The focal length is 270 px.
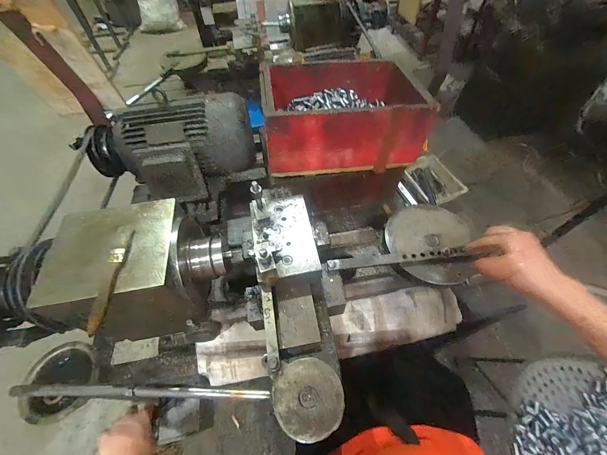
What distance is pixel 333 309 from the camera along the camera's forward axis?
0.49 meters

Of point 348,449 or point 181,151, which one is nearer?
point 348,449

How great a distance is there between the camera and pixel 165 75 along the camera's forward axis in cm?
105.4

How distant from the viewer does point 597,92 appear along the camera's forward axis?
137.8 cm

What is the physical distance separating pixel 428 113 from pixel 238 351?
0.62m

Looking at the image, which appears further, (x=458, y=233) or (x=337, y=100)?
(x=337, y=100)

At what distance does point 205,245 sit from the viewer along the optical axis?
0.43 m

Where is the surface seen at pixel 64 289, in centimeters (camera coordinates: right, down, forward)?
(-31.5, 8.2, 35.1)

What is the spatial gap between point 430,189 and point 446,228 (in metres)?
0.24

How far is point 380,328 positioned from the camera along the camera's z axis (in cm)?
57.7

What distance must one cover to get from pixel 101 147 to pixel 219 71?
2.236 ft

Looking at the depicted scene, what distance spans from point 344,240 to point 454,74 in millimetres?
2346

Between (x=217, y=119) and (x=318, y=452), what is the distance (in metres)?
0.74

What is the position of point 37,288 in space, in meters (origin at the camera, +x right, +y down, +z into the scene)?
(-0.349, 0.080, 0.348)

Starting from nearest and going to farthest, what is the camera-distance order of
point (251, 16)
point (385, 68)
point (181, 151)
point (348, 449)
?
point (348, 449), point (181, 151), point (385, 68), point (251, 16)

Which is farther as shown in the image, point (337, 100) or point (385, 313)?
point (337, 100)

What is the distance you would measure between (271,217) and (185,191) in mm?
235

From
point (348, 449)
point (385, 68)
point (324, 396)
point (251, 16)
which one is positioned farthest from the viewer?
point (251, 16)

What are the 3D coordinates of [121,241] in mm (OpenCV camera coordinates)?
(-260, 21, 380)

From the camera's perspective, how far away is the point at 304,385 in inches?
15.28

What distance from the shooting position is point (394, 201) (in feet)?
2.64

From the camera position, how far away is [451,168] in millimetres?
2305

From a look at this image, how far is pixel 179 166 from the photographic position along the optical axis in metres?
0.58
